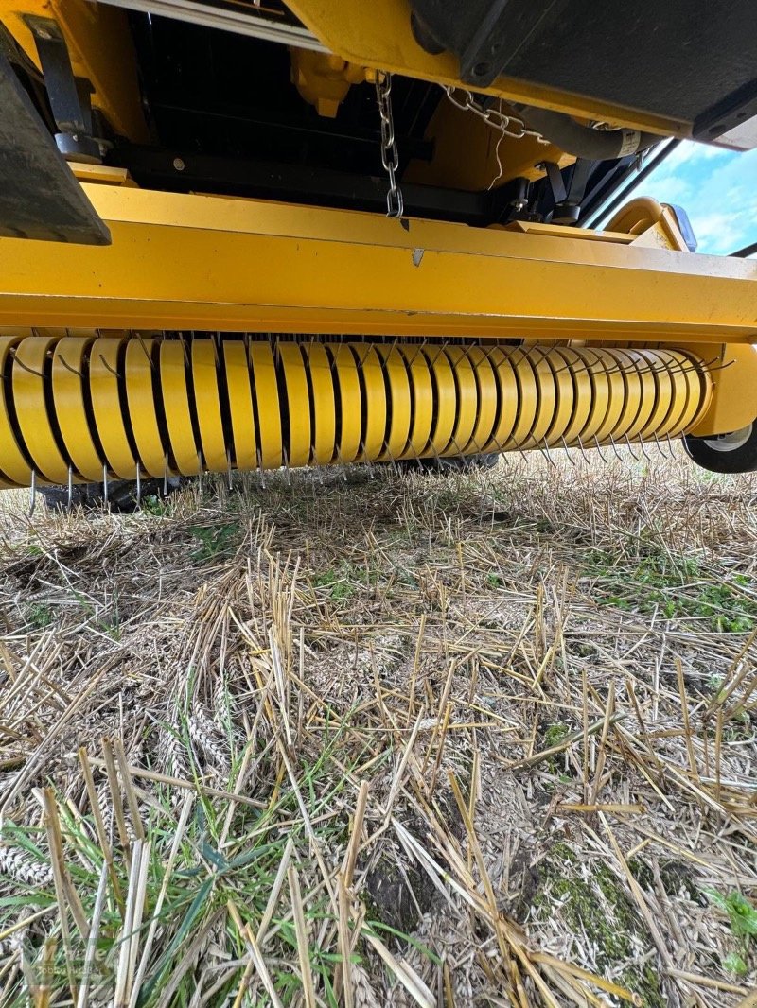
- teleop here, will the yellow pickup disc at (36,408) fit between the pads at 9 cm open? (Y/N)
- Y
- teleop here, will the black hose at (586,135) fit between the pads at 3 cm open? (Y/N)
- N
- which one is more distant the yellow pickup disc at (36,408) or the black hose at (586,135)
- The yellow pickup disc is further away.
- How long would the yellow pickup disc at (36,408) be if I held it up to a ruler in centimeters?
- I'd put the yellow pickup disc at (36,408) at 29.5 cm.
- how far between the yellow pickup disc at (36,408) and the black metal bracket at (64,93)
Answer in centimeters.
- About 56.8 cm apart.
- Can you tell how far the black metal bracket at (64,93) is from the camera in centimeters?
- About 86.4 cm.
